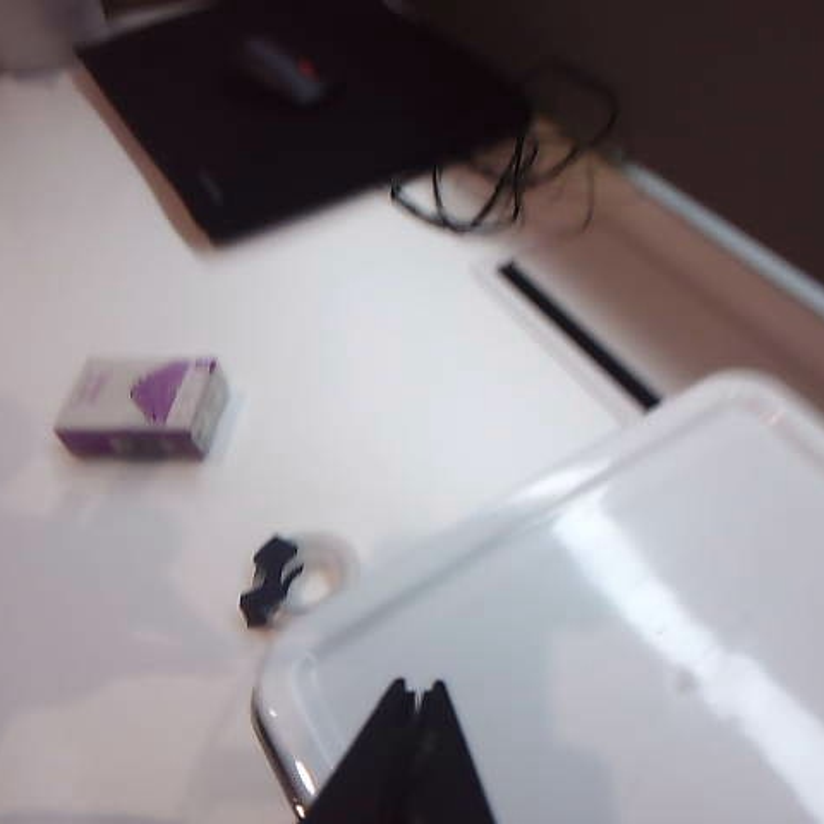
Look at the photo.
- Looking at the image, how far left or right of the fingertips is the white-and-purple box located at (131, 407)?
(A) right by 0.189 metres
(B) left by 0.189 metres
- (B)
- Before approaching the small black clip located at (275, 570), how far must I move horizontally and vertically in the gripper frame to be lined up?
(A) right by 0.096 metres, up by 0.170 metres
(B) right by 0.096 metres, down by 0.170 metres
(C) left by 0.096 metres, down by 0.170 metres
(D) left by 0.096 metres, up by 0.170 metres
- (C)
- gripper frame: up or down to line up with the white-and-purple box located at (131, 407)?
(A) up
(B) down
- (B)
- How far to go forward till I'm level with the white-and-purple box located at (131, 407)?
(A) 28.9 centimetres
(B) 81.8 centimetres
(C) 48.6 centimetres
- (A)
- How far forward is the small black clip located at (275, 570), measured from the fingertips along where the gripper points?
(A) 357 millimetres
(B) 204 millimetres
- (B)
